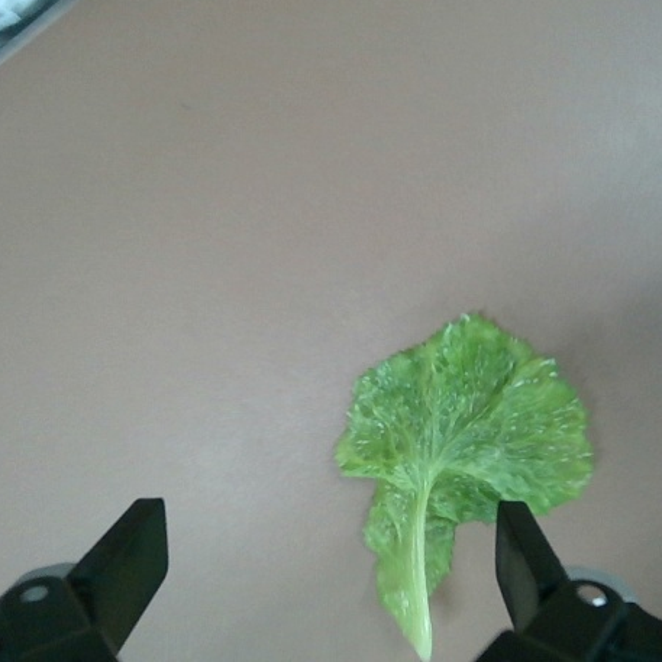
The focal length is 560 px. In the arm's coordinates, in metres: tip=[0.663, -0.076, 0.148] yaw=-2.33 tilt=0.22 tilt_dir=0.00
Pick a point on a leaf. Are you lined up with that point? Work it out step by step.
Leaf: pixel (467, 422)
Going straight down, the gripper lands at: (389, 452)
Error right in the picture ≈ 0.042 m
Error up in the picture ≈ 0.017 m
Picture right, in the arm's axes = (cos(yaw), sin(yaw)) = (cos(-2.33), sin(-2.33)) = (-0.688, -0.725)
Picture up, in the arm's axes = (-sin(yaw), cos(yaw)) = (0.725, -0.688)
Move = error right × picture right + error up × picture up = 0.042 × (-0.688, -0.725) + 0.017 × (0.725, -0.688) = (-0.017, -0.042) m
Target = tip + move = (0.663, -0.076) + (-0.017, -0.042) = (0.646, -0.118) m
Distance to move = √((-0.017)² + (-0.042)²) = 0.045 m
Lined up (within 0.02 m)? 0.045 ≥ 0.02, so no
